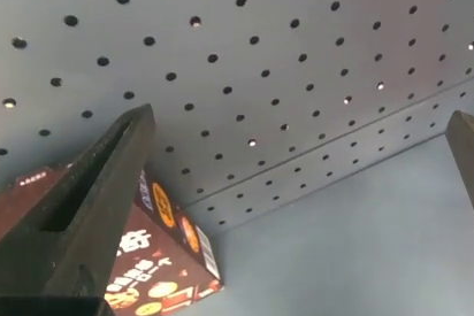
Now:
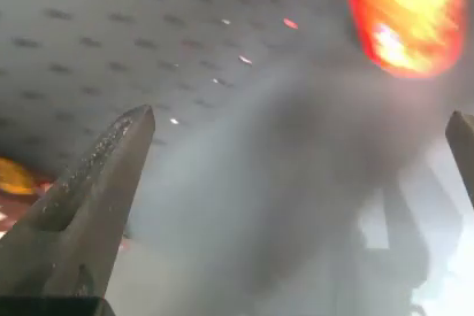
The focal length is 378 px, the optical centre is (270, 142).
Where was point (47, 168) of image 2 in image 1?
[182, 199]
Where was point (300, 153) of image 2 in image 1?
[427, 262]
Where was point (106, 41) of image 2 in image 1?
[290, 106]
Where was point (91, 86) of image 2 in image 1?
[256, 139]
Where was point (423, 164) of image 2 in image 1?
out of view
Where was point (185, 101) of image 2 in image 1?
[319, 171]
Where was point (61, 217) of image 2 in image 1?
on the gripper
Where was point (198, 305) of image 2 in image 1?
out of view
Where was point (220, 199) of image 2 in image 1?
[333, 280]
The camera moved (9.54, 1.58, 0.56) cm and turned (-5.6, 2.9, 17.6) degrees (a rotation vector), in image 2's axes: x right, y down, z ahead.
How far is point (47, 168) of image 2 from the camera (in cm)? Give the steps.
Match in image 1: (182, 199)
Lens distortion: small
With the camera's turn undone = (182, 199) rotated by (5.6, -2.9, -17.6) degrees = (179, 189)
Disparity in x = 179 - 47 = 132 px
Pixels from centre = 179 - 270 = -91 px
Depth = (focal length × move right - pixels from centre × move ahead) / disparity = (378 × 9.54 - (-91) × 0.56) / 132 = (3606.12 - (-50.96)) / 132 = 3657.08 / 132 = 27.7 cm
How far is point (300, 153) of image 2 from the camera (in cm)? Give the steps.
Match in image 1: (427, 262)
Lens distortion: small
With the camera's turn undone = (427, 262) rotated by (5.6, -2.9, -17.6) degrees = (425, 173)
Disparity in x = 425 - 300 = 125 px
Pixels from centre = 425 - 270 = 155 px
Depth = (focal length × move right - pixels from centre × move ahead) / disparity = (378 × 9.54 - 155 × 0.56) / 125 = (3606.12 - 86.8) / 125 = 3519.32 / 125 = 28.2 cm
